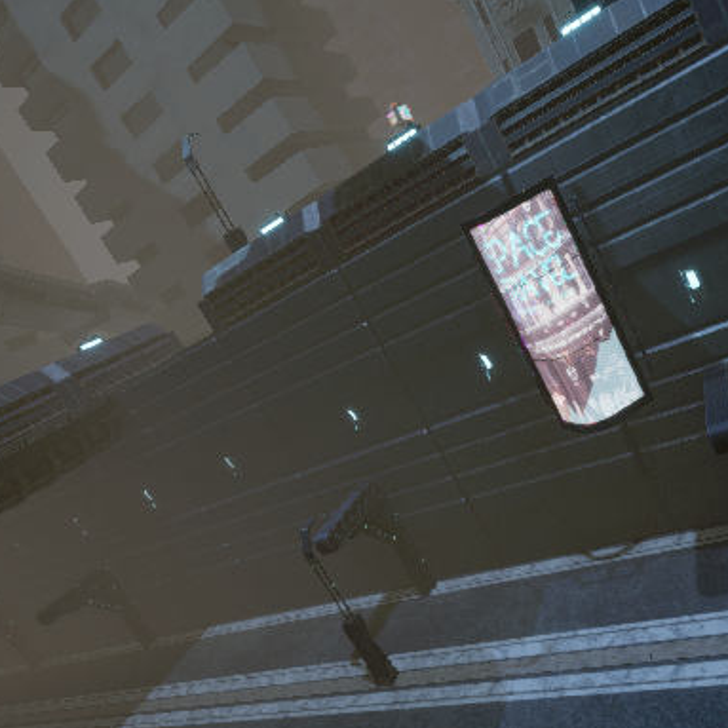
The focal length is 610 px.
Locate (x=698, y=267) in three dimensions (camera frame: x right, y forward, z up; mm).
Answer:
(8572, 14769, 2448)

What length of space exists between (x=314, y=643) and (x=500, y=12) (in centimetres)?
2770

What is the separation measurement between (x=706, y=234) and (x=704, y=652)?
10.1 metres

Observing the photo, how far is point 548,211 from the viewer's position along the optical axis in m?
15.8

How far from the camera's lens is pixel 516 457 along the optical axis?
62.5 feet

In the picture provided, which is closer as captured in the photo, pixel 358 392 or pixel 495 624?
pixel 495 624

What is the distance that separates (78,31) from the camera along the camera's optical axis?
127 feet

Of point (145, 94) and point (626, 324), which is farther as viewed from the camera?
point (145, 94)

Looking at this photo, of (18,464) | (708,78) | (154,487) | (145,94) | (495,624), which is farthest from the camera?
(145,94)

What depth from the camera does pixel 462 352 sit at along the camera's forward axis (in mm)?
18705

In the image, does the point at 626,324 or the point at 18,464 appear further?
the point at 18,464

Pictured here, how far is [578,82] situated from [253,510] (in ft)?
64.1

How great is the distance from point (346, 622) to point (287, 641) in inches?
301

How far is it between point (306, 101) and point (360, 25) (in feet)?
92.1

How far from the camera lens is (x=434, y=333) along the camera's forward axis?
18678 millimetres

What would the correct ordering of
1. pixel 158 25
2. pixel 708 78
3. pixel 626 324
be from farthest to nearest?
pixel 158 25, pixel 626 324, pixel 708 78

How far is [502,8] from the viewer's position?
26.9 metres

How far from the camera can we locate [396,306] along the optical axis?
19006mm

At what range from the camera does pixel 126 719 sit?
26.2m

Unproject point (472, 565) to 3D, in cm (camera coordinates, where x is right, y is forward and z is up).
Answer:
(407, 2172, -746)

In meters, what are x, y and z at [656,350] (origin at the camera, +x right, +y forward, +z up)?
(8.01, 15.78, 0.34)

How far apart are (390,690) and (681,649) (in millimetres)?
8879

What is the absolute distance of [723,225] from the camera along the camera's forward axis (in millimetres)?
14058
